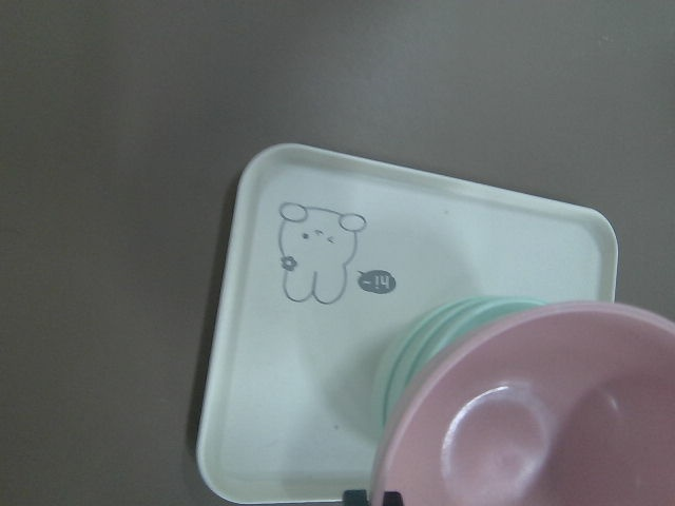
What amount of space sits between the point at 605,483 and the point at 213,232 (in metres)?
0.239

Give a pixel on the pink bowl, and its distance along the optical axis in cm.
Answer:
(550, 423), 23.9 cm

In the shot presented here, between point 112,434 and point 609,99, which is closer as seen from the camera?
point 112,434

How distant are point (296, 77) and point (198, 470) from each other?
0.797ft

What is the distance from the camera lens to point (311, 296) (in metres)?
0.305

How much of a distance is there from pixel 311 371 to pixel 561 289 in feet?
0.656

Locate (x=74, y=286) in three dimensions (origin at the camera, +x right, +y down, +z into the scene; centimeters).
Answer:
(-14.2, 1.6, 26.4)

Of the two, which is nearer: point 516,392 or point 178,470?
point 516,392

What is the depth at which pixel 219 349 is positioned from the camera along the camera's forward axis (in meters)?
0.286

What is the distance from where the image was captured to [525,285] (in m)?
0.357

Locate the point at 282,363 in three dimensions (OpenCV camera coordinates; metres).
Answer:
(-0.034, 0.065, 0.297)

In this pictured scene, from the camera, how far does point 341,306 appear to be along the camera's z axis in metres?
0.311

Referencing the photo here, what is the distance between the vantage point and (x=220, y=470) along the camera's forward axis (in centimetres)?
28.1

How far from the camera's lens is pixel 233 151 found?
29.4 centimetres

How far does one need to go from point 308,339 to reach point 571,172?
24.1cm

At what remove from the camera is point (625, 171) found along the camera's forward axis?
1.300 feet

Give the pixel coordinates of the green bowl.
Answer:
[421, 358]

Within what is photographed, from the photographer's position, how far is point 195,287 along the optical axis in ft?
0.930

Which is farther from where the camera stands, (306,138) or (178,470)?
(306,138)
